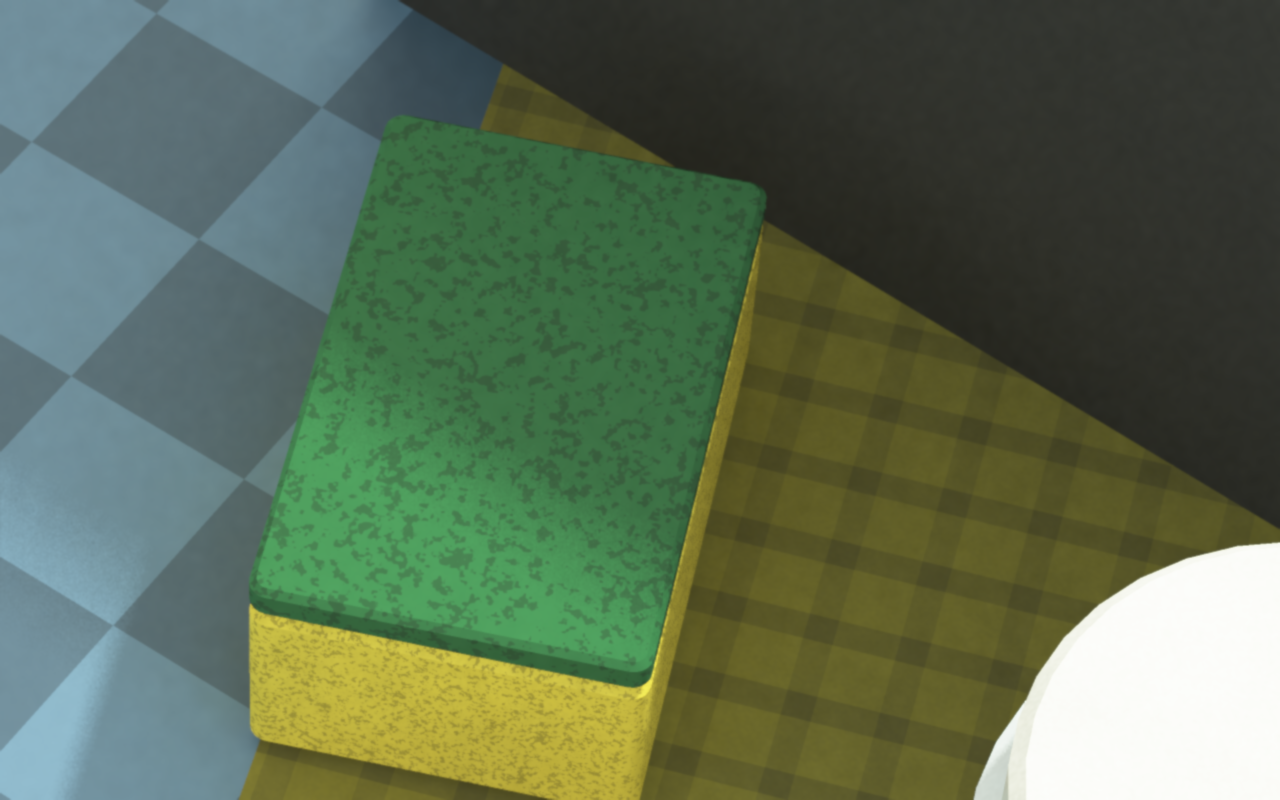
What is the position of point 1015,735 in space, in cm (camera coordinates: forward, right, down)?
(68.5, 4.7, 4.2)

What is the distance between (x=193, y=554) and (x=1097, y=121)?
14.8cm

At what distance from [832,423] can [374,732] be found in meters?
0.094

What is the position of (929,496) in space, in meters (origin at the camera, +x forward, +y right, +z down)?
(0.830, 0.044, 0.015)

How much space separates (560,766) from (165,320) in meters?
0.105

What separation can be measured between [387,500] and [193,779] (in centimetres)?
5.3

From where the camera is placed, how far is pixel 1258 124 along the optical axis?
76.7 cm

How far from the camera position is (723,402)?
805 millimetres

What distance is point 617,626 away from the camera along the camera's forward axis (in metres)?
0.765

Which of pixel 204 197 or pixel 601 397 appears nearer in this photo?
pixel 601 397

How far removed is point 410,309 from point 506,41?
8.7 cm

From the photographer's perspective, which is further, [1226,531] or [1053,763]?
[1226,531]

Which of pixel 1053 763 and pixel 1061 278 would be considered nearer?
pixel 1053 763

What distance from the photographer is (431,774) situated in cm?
79.4

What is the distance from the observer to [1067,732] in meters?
0.683

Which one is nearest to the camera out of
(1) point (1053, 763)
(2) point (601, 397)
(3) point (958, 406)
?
(1) point (1053, 763)

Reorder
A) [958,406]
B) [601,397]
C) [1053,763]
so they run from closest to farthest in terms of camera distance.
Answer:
1. [1053,763]
2. [601,397]
3. [958,406]

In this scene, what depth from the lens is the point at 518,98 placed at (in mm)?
870

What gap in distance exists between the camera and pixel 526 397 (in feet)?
2.582

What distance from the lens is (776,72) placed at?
83.0 centimetres

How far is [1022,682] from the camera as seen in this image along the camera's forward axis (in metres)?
0.811

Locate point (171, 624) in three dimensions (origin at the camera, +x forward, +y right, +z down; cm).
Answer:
(80.9, -6.9, 3.3)

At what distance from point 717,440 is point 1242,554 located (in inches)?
5.00
